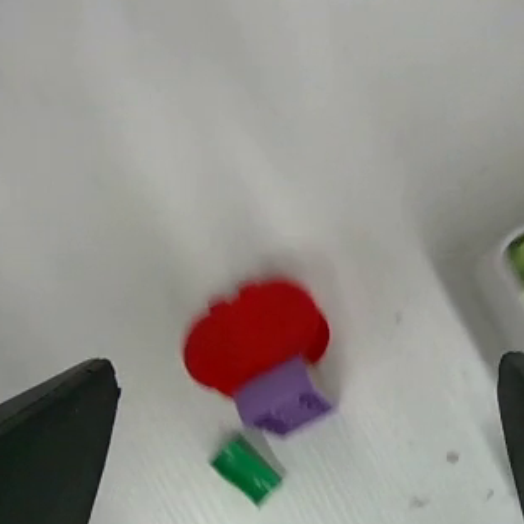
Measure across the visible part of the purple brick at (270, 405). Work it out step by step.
Real size: about 3.1 cm
Edges: (244, 420), (312, 384)
Size in pixels = sqrt((312 - 244)^2 + (420 - 384)^2) = 77 px
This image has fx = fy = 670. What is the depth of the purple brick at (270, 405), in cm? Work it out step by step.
Depth = focal length * real size / size in pixels = 670 * 3.1 / 77 = 27.0 cm
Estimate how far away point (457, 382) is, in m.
0.318
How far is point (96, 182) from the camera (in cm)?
33.1
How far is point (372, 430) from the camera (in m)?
0.318
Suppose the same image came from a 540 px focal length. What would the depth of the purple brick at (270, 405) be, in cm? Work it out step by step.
Depth = focal length * real size / size in pixels = 540 * 3.1 / 77 = 21.7 cm
